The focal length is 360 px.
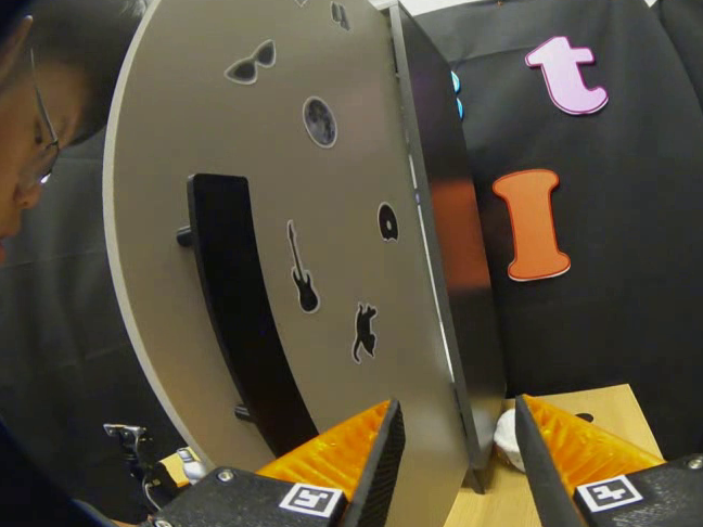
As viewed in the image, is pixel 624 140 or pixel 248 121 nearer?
pixel 248 121

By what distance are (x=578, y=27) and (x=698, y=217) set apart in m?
0.488

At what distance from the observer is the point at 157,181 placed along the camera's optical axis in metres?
0.116

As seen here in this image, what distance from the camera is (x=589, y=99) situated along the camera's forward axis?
1.452 feet

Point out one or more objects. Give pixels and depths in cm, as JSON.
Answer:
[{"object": "cabinet door", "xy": [297, 203], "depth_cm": 18.9}]

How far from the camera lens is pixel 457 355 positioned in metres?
0.339

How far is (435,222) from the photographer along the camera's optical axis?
0.328 metres

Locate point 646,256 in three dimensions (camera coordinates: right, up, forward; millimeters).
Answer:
(505, 6, 443)

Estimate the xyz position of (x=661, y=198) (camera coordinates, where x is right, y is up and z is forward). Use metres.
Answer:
(0.525, 0.125, 0.411)

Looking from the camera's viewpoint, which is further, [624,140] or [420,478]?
[624,140]

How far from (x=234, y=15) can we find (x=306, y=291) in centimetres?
18.0

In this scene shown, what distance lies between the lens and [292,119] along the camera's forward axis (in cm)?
18.7

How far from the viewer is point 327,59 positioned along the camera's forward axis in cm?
21.6

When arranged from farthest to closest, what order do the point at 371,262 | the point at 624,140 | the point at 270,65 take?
the point at 624,140
the point at 371,262
the point at 270,65

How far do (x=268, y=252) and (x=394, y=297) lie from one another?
0.441 feet

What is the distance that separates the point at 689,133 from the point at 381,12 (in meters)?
0.579

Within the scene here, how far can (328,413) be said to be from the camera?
7.15 inches

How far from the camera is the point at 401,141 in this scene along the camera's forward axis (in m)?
0.316
